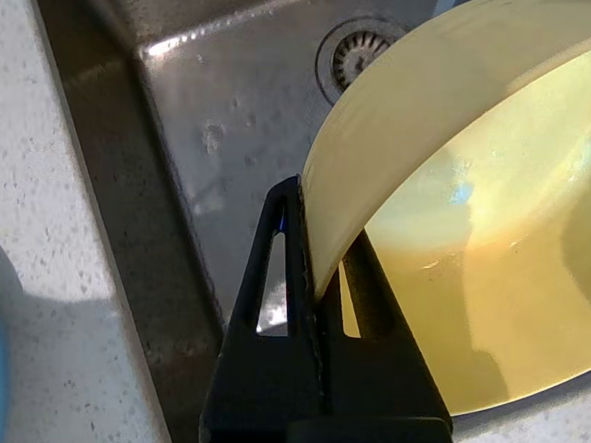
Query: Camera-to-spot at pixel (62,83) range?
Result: About 0.265 m.
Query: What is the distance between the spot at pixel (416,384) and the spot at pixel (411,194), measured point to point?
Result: About 0.096 m.
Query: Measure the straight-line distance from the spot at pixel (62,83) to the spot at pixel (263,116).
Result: About 0.225 m.
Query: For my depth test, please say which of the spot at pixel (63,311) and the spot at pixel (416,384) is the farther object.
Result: The spot at pixel (63,311).
